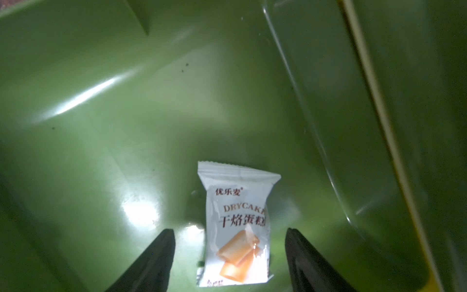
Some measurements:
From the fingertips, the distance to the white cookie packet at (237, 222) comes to 0.3 in.
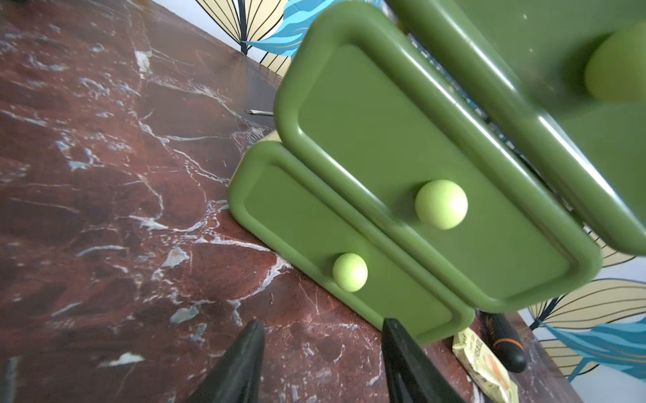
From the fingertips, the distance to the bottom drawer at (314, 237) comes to 2.8 in.
